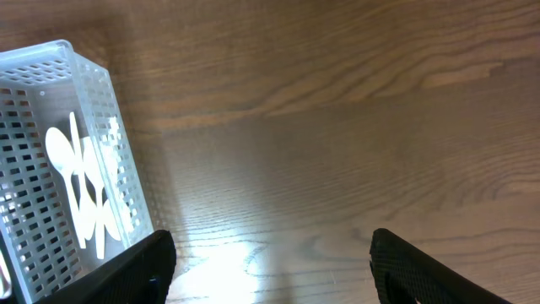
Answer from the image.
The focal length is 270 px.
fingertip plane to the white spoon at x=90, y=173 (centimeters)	23.9
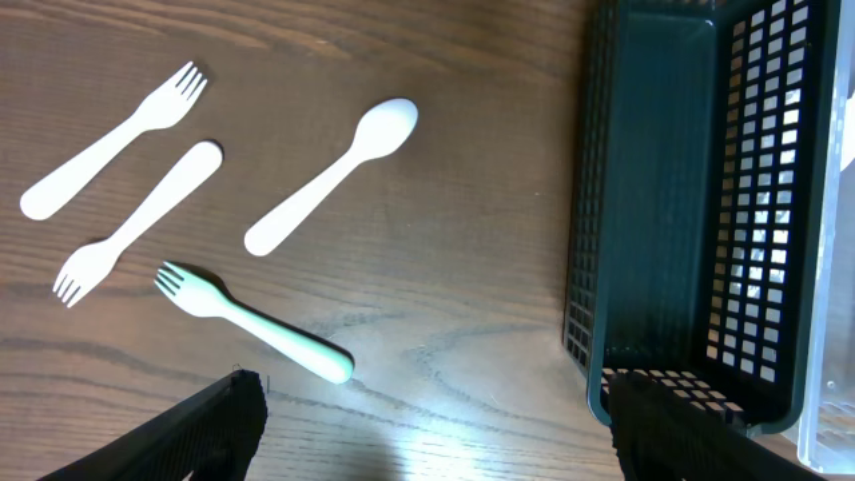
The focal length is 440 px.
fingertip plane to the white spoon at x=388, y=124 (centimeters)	24.7
